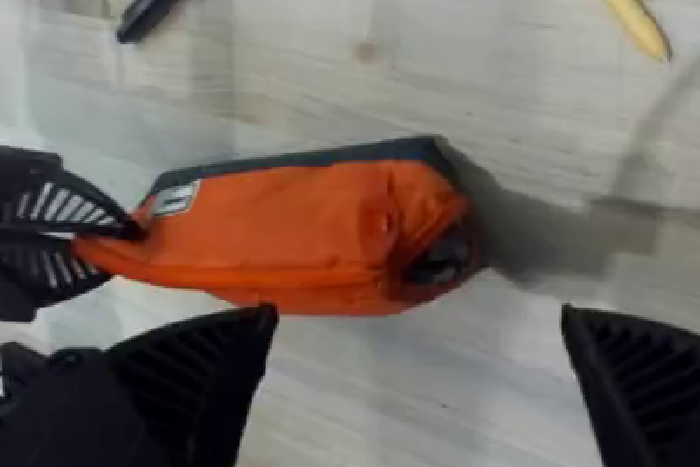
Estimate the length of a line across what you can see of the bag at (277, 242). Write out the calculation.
True span ≈ 19.4 cm
Endpoints: (96, 266), (468, 217)
Span in pixels = √((468 - 96)² + (266 - 217)²) = 375 px
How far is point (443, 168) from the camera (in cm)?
31.9
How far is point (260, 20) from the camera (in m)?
0.36
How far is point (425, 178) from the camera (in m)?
0.29
